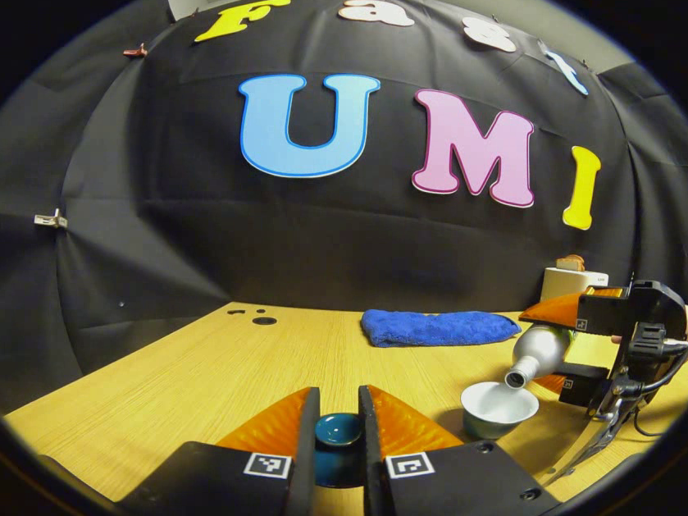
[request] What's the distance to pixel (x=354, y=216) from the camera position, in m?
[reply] 0.578 meters
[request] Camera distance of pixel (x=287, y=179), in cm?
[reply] 54.9 centimeters
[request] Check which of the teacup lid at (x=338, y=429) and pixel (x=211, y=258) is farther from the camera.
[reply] pixel (x=211, y=258)
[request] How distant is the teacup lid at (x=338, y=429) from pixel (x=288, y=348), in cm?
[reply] 32.7 centimeters
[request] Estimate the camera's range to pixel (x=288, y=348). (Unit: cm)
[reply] 39.1 centimeters
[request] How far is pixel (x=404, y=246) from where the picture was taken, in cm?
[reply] 59.7 centimeters
